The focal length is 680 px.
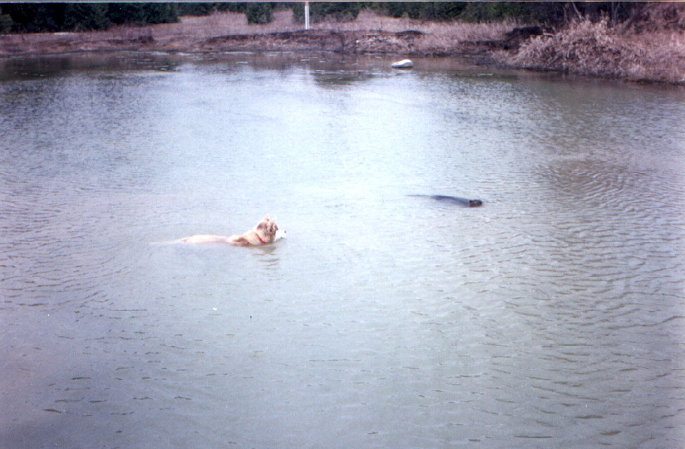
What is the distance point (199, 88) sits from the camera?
84.7 feet

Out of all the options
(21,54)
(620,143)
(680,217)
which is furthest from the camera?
(21,54)

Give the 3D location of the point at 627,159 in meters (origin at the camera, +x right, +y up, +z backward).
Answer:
(6.08, 1.39, -14.63)

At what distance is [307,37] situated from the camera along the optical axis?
43.3 meters

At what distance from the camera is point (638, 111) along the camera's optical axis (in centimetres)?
1934

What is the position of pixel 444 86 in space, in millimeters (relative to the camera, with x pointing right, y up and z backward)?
(3827, 5202, -25734)

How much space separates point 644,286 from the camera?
8.49 meters

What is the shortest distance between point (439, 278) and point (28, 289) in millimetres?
5051

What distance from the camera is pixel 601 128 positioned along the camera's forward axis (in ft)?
57.6

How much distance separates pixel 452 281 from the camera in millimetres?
8641

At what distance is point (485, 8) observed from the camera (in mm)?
42156

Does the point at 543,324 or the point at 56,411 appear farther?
the point at 543,324

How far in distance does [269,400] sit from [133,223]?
5.41 meters

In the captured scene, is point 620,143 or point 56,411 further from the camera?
point 620,143

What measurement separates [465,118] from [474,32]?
820 inches

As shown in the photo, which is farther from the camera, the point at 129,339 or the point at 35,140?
the point at 35,140

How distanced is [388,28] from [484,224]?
3504 cm

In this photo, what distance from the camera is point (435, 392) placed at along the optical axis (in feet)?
20.7

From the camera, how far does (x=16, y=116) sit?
1930 centimetres

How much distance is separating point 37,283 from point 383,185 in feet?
21.5

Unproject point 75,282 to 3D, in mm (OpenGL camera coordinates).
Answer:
(-3312, -716, -8484)

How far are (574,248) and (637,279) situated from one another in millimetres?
1161

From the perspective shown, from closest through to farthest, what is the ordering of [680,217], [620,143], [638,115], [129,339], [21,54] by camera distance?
1. [129,339]
2. [680,217]
3. [620,143]
4. [638,115]
5. [21,54]
